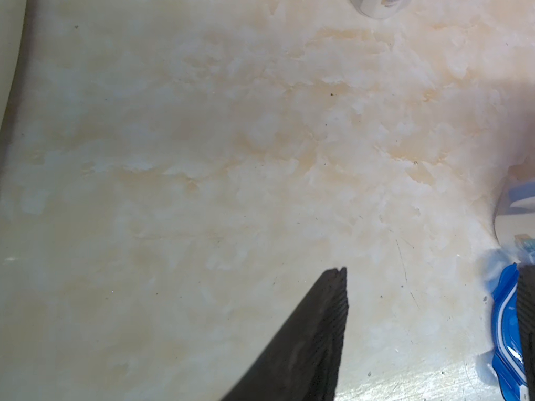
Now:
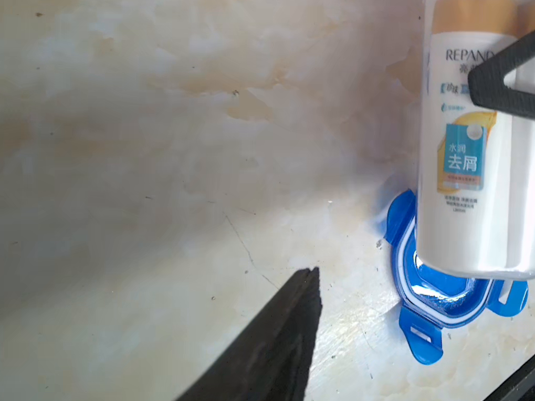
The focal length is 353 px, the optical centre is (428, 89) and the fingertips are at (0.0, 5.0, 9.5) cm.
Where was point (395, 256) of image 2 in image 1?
[496, 313]
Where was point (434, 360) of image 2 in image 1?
out of view
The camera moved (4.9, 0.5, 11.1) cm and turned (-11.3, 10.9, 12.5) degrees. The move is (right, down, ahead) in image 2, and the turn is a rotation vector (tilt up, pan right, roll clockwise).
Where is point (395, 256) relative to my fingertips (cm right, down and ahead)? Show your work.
In image 1: (496, 313)
Lens distortion: small
With the camera's turn undone = (496, 313) rotated by (11.3, -10.9, -12.5) degrees = (459, 211)
Shift in x = 459 − 395 = 64 px
Pixels from centre = 459 − 428 = 31 px
Depth = (focal length × move right − pixels from centre × move ahead) ÷ shift = (353 × 4.9 − 31 × 11.1) ÷ 64 = (1729.7 − 344.1) ÷ 64 = 1385.6 ÷ 64 = 21.6 cm
Right of the camera ≈ -2.0 cm
Down from the camera ≈ 9.6 cm
From the fingertips = (right, down, depth) − fingertips = (-2.0, 9.6, 21.6) − (0.0, 5.0, 9.5) = (-2.0, 4.6, 12.1) cm
Between the fingers? no
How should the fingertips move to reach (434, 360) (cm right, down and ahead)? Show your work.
In image 1: out of view, so can't triangulate
Estimated depth ≈ 21.3 cm
Right of the camera ≈ 0.4 cm
Down from the camera ≈ 15.3 cm
From the fingertips = (right, down, depth) − fingertips = (0.4, 15.3, 21.3) − (0.0, 5.0, 9.5) = (0.4, 10.3, 11.8) cm
Between the fingers? no
